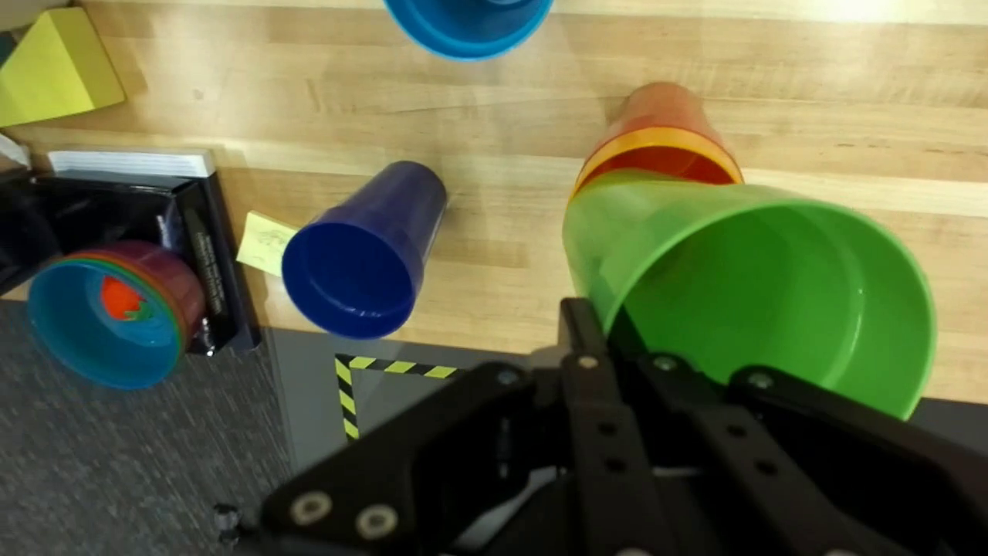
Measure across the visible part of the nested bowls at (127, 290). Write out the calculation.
Actual span ≈ 12.6 cm
Edges: (69, 368), (160, 247)
Span in the image = √((160 - 69)² + (368 - 247)²) = 151 px
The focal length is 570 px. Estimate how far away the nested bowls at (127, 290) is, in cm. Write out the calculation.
Depth = focal length · actual span / span in the image = 570 · 12.6 / 151 = 47.6 cm
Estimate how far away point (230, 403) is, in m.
2.089
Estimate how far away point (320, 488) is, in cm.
8.8
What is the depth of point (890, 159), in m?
0.417
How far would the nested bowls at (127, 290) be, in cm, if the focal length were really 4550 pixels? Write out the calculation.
Depth = focal length · actual span / span in the image = 4550 · 12.6 / 151 = 379.7 cm
